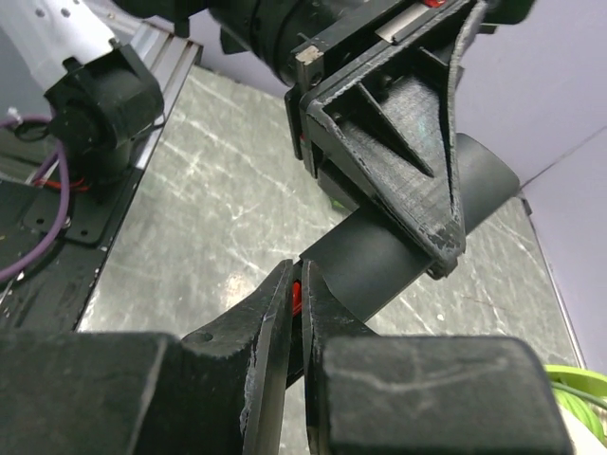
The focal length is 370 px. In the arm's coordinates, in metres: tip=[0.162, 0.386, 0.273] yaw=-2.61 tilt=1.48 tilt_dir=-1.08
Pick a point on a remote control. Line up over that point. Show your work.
Remote control: pixel (380, 256)
Going straight down, the gripper lands at: (294, 274)
Offset right in the image ≈ 0.029 m
Offset up in the image ≈ 0.005 m
Image right, in the arm's axes = (cos(yaw), sin(yaw)) = (cos(-2.61), sin(-2.61)) = (-0.862, -0.507)
Image up, in the arm's axes = (-sin(yaw), cos(yaw)) = (0.507, -0.862)
Move = offset right × image right + offset up × image up = 0.029 × (-0.862, -0.507) + 0.005 × (0.507, -0.862) = (-0.022, -0.019) m
New position = tip + move = (0.162, 0.386) + (-0.022, -0.019) = (0.140, 0.367) m
Distance to move = √((-0.022)² + (-0.019)²) = 0.029 m
Lined up before moving (within 0.02 m)? 0.029 ≥ 0.02, so no
